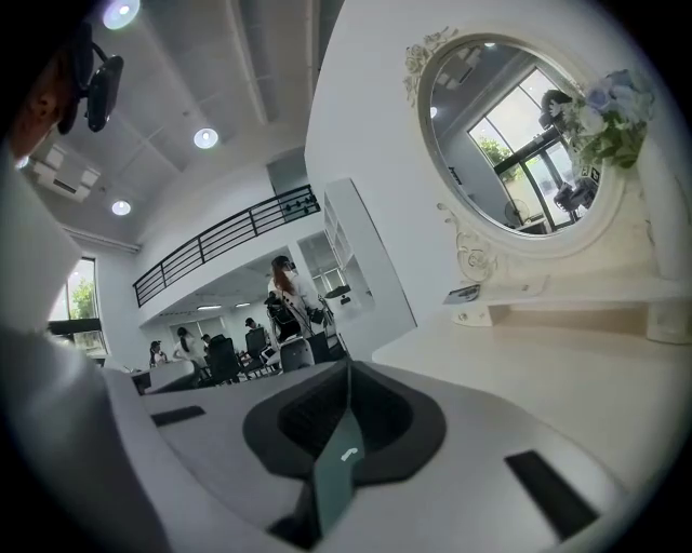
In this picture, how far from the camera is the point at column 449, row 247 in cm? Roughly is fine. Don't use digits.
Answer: Sixty-three centimetres.
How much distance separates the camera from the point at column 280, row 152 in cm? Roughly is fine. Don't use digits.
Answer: Three hundred thirty-one centimetres.
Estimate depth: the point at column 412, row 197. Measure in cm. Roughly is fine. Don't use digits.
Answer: Seventy-one centimetres.
